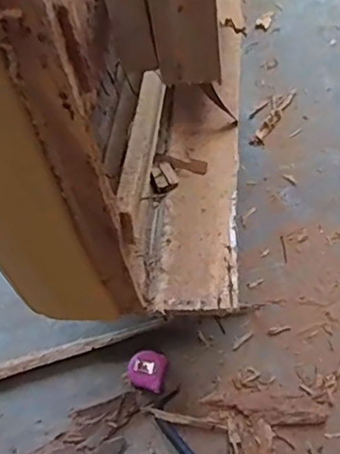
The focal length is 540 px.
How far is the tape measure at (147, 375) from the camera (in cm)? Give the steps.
Opposite edges: (151, 350), (151, 393)
Real size ≈ 6.8 cm
Size in the image = 393 - 350 = 43 px
Depth = focal length · real size / size in the image = 540 · 6.8 / 43 = 85.4 cm
